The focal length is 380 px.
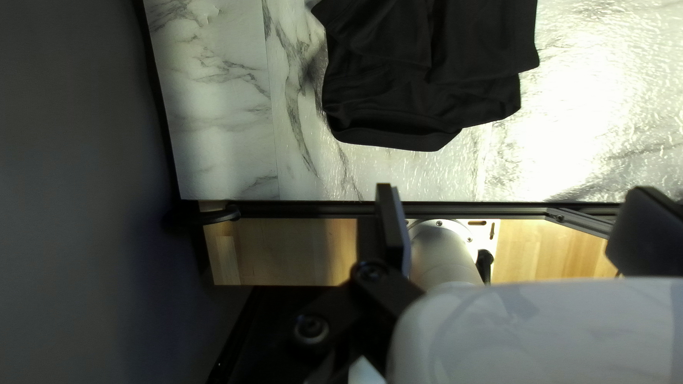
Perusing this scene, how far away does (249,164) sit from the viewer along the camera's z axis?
58.0 centimetres

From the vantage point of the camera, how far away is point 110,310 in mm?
480

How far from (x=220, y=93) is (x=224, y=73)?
29 millimetres

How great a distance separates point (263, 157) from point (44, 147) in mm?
262

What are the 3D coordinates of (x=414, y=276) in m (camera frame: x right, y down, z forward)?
(0.092, 0.096, 0.498)

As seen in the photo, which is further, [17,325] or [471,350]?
[17,325]

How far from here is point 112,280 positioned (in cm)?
48.2

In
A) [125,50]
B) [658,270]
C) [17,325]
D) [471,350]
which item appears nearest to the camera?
[471,350]

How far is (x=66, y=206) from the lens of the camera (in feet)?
1.351

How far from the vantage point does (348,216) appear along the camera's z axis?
59.1cm

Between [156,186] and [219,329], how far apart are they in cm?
37.5

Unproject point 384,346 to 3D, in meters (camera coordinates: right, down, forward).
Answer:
(0.011, 0.039, 0.104)

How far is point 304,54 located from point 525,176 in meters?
0.358

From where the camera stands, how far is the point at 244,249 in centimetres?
65.1

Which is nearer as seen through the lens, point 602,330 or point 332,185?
point 602,330

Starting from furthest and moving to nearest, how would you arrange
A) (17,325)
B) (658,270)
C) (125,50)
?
(125,50), (17,325), (658,270)

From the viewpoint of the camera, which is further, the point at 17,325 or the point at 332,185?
the point at 332,185

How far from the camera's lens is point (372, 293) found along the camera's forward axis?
0.095 meters

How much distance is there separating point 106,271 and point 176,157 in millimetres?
193

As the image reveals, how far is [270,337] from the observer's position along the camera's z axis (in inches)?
35.20

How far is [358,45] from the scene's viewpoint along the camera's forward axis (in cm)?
47.4

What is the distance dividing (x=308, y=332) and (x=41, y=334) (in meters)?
0.428

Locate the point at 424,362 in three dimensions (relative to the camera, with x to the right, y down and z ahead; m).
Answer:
(0.014, 0.027, 0.064)
